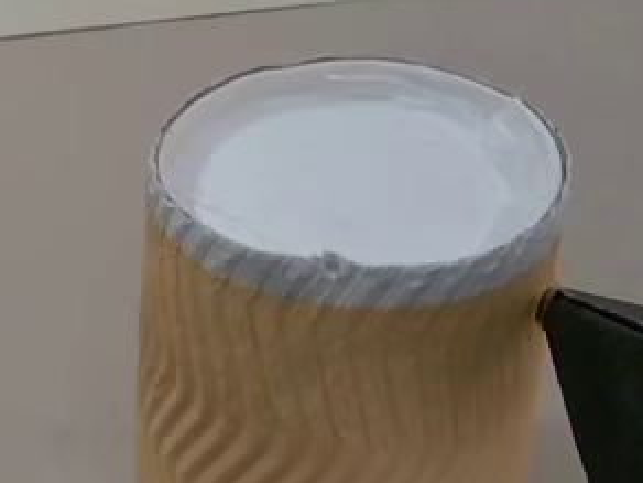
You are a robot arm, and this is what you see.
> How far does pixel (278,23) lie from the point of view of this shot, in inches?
I'd say 12.9 inches.
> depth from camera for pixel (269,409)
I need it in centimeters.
Roughly 11.0 centimeters.
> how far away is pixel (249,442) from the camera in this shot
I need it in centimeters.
I'd estimate 11.4 centimeters.
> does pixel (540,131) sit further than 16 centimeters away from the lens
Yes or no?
No.
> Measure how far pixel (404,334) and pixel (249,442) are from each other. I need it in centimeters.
Around 2.6 centimeters, point to point.
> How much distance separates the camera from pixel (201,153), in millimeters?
118 millimeters or so.
